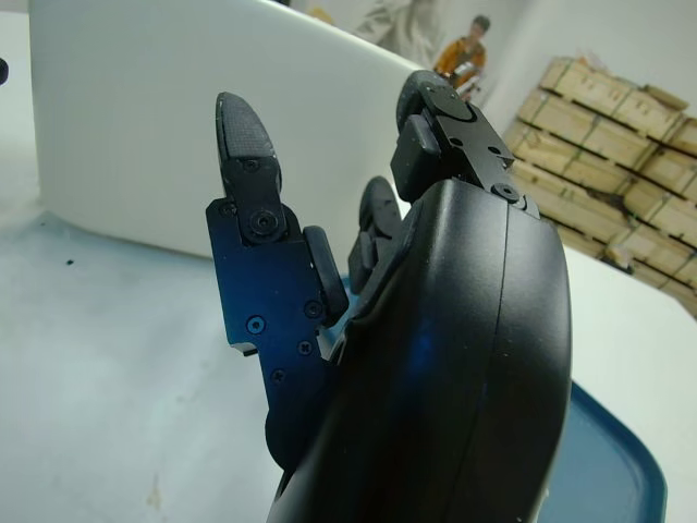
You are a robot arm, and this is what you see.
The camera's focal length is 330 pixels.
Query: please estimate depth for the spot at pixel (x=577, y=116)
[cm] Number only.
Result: 292.3
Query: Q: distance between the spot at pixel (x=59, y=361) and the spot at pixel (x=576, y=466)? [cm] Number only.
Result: 30.9
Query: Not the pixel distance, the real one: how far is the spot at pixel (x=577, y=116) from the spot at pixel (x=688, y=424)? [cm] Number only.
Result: 351.1
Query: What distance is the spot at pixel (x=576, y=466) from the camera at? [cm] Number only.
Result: 21.0
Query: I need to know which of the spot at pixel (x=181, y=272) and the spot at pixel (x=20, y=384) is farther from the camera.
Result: spot at pixel (x=181, y=272)
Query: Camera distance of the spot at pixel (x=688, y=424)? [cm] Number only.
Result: 29.4
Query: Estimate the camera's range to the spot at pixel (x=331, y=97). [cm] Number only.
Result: 18.3
